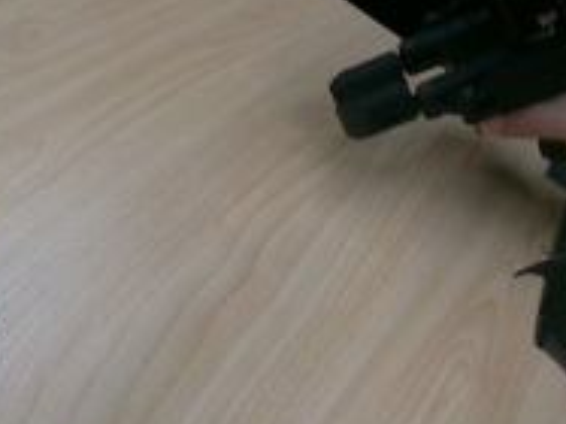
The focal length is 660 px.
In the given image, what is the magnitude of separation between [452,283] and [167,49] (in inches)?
8.78

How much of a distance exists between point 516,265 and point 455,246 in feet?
0.133

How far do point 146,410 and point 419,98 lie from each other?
0.210 meters

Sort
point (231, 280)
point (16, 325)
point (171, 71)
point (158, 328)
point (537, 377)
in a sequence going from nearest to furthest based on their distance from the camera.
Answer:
point (16, 325) → point (158, 328) → point (231, 280) → point (537, 377) → point (171, 71)

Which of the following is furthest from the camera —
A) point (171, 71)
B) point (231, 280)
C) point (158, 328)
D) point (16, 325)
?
point (171, 71)

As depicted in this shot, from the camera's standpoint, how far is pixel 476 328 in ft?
1.179

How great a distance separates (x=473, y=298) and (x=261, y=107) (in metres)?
0.168

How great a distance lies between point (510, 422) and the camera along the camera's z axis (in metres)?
0.328

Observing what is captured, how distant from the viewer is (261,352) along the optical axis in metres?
0.298

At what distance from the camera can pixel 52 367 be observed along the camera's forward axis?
254 millimetres

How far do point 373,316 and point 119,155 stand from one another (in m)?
0.156

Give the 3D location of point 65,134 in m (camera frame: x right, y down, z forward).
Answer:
(-0.115, -0.041, 0.336)

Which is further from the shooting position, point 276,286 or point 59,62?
point 59,62

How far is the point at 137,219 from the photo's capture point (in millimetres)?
320

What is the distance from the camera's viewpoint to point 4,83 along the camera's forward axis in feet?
1.125

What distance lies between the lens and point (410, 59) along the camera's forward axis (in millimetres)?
379

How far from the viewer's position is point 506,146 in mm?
490

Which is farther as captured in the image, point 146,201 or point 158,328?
point 146,201

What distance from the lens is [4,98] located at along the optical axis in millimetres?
336

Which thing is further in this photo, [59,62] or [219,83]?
[219,83]

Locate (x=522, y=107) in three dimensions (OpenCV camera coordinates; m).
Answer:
(0.118, -0.052, 0.344)

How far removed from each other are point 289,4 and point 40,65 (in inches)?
8.45

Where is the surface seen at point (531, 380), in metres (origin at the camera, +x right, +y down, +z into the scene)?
(0.127, 0.087, 0.351)
